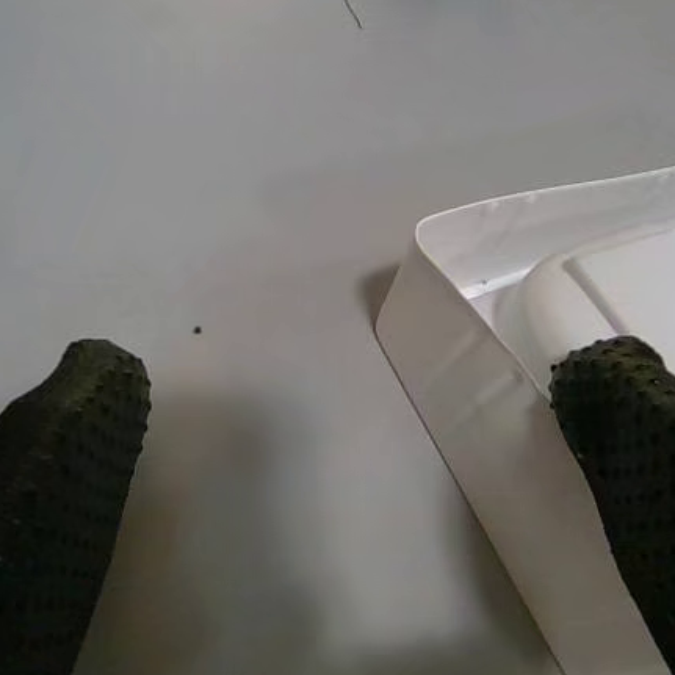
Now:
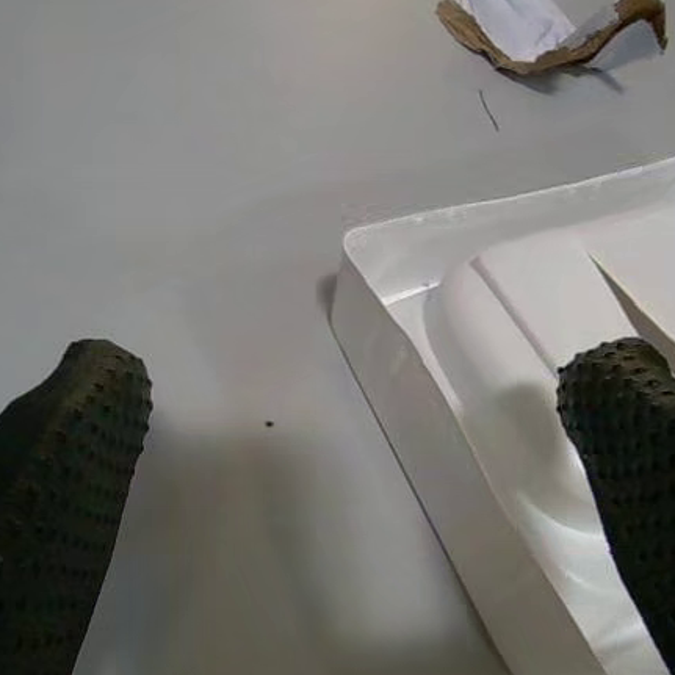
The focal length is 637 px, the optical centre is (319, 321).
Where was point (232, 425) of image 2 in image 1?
[8, 386]
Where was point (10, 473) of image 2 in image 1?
on the gripper
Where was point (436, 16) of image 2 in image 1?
out of view
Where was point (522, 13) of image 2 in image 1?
out of view
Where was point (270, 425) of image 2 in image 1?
hidden
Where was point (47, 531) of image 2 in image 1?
on the gripper
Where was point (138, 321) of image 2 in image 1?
out of view
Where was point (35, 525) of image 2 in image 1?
on the gripper
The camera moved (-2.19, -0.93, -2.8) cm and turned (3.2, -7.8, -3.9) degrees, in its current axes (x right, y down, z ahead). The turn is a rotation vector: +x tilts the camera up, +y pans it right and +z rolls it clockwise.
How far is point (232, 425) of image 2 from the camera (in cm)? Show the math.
In image 1: (8, 386)
Lens distortion: small
With the camera's turn undone = (8, 386) rotated by (-3.2, 7.8, 3.9) degrees = (103, 400)
Disparity in x = 103 − 232 = -129 px
Pixels from centre = 103 − 319 = -216 px
Depth = (focal length × move right − pixels from centre × move ahead) ÷ disparity = (637 × (-2.19) − (-216) × (-2.8)) ÷ (-129) = (-1395.03 − 604.8) ÷ (-129) = -1999.83 ÷ (-129) = 15.5 cm
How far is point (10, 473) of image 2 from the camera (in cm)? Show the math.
In image 1: it moves with the camera, so can't triangulate
Estimated depth ≈ 6.5 cm
